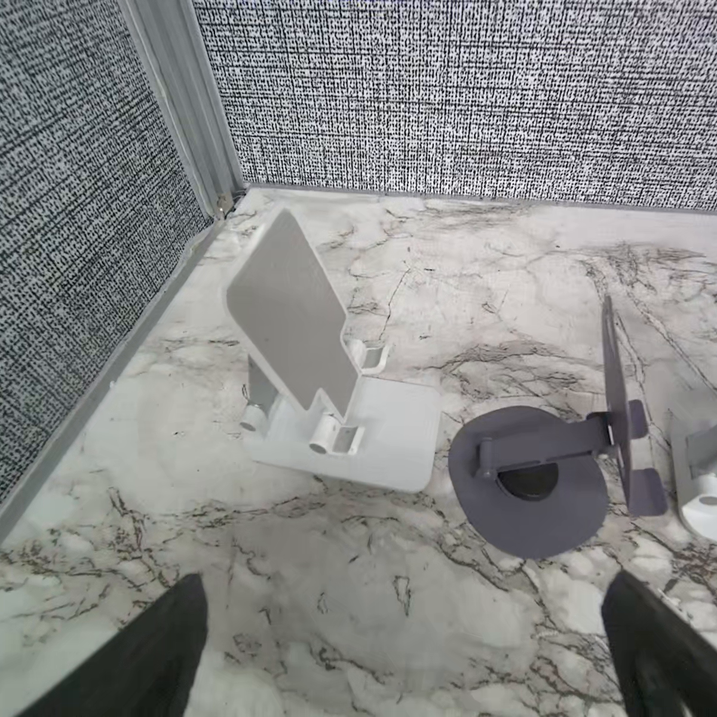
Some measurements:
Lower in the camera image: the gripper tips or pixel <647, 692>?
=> pixel <647, 692>
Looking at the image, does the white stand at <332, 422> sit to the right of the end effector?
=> no
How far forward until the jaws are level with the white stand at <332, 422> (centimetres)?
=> ~10.9 cm
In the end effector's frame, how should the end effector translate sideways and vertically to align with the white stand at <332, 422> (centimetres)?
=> left 3.3 cm, then down 2.6 cm
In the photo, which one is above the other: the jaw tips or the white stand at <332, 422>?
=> the white stand at <332, 422>
